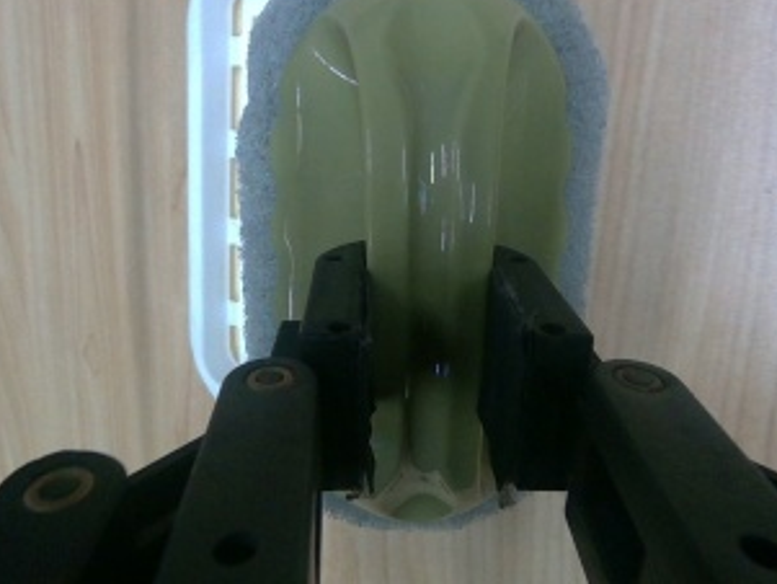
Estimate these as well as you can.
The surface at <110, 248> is 0 cm above the table.
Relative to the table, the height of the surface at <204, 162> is 2 cm.
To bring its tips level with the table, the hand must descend 8 cm.
